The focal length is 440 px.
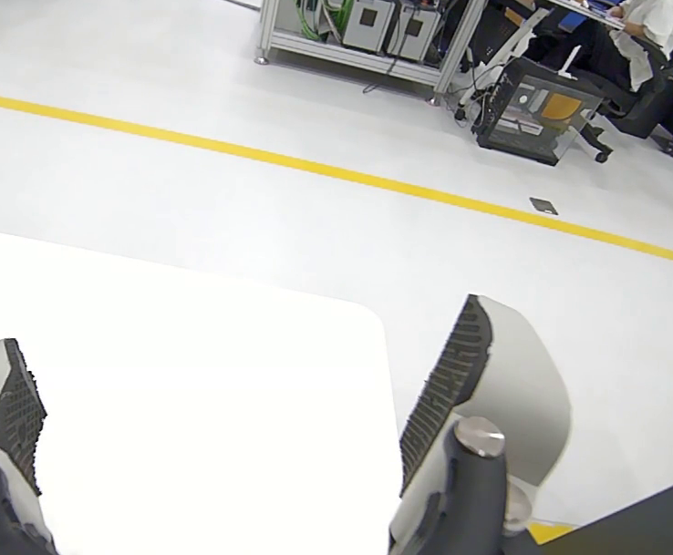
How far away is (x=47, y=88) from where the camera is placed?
1.911 metres

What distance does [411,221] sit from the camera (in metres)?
1.834

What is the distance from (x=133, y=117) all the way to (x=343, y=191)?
993 mm

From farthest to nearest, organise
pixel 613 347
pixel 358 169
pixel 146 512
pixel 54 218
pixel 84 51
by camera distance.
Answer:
pixel 84 51
pixel 358 169
pixel 613 347
pixel 54 218
pixel 146 512

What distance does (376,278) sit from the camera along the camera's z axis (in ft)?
5.028

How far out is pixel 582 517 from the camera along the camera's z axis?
112.6 cm

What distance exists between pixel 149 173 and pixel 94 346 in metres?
1.462

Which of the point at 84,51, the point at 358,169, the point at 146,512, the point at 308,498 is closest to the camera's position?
the point at 146,512

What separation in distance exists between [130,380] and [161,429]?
5.0 centimetres

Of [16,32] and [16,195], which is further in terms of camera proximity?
[16,32]

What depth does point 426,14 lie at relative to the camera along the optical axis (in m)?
2.588

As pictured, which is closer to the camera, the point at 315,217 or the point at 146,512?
the point at 146,512

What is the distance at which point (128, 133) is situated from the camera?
1.784 m

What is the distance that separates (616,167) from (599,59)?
650mm

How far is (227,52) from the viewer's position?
8.676 feet

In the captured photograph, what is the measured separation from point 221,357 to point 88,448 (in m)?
0.125

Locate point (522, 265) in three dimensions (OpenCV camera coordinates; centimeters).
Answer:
(71.6, -3.7, 182.9)

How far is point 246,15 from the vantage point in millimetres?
3235

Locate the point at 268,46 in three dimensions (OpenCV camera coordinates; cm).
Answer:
(-39.4, -132.4, 258.9)

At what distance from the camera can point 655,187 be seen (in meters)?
2.834

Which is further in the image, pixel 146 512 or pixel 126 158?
pixel 126 158

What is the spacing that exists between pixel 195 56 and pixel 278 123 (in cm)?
84.2

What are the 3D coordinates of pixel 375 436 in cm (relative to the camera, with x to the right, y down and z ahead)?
(3.1, 12.9, 34.9)
